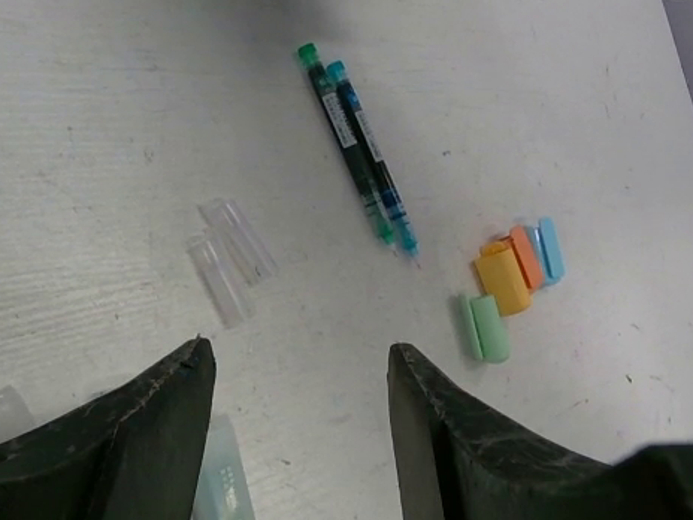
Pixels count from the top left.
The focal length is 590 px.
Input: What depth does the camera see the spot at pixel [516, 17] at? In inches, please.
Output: 18.2
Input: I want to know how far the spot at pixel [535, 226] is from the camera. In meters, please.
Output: 0.421
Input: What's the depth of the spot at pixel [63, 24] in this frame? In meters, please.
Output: 0.245
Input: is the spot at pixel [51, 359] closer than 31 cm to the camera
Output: Yes
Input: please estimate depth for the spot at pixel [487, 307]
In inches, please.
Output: 13.5
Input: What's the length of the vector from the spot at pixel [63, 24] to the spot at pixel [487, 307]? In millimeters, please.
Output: 256
